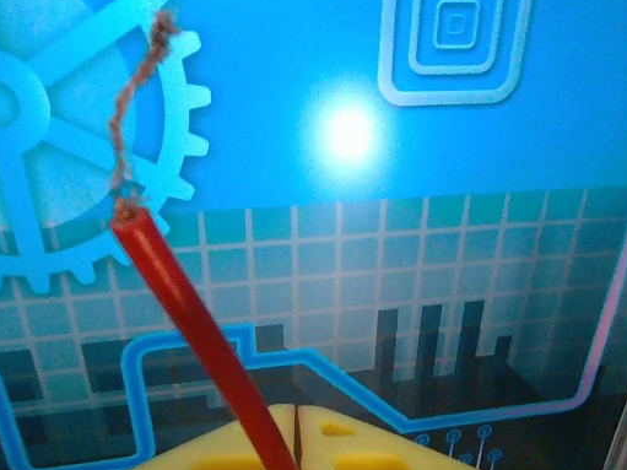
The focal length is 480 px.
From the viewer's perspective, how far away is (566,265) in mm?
464

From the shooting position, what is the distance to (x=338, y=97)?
36.3 cm

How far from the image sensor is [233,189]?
1.226ft

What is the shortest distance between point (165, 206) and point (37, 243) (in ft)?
0.332

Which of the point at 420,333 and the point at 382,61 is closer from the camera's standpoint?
the point at 382,61

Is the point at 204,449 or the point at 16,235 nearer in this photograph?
the point at 204,449

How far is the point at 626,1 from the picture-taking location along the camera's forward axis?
1.241ft

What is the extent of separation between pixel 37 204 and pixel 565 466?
637mm

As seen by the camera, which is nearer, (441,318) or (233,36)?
(233,36)

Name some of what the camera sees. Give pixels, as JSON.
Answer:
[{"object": "red cable", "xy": [204, 334]}]

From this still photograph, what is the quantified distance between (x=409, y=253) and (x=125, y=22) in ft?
0.929

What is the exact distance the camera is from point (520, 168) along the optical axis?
41.6 centimetres

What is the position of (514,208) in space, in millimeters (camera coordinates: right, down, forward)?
(176, -23, 430)

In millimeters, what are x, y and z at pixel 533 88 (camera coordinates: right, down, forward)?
(174, -115, 391)

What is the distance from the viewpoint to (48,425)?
414mm

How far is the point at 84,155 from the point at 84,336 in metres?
0.154

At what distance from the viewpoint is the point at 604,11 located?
0.378 meters

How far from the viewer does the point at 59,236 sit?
358 mm
